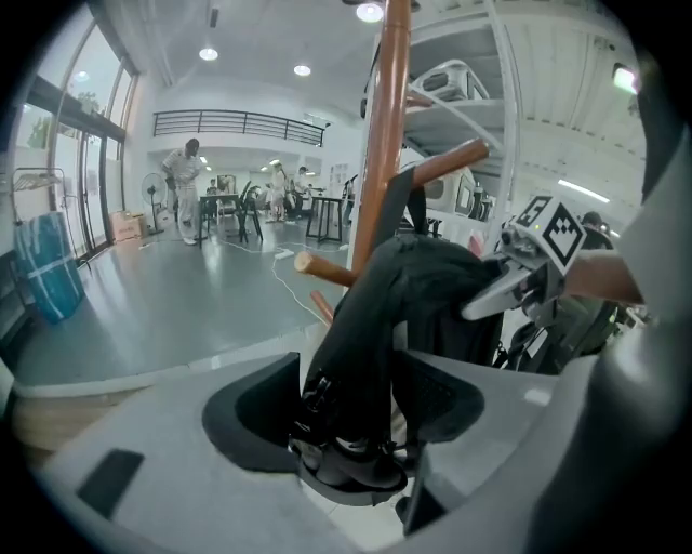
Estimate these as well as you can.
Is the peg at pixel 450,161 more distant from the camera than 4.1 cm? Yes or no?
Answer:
Yes
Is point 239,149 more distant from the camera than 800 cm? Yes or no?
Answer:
No
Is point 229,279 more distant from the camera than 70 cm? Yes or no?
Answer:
Yes
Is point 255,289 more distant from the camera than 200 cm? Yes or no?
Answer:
No
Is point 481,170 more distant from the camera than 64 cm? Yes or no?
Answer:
Yes
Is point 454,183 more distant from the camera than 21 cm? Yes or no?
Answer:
Yes
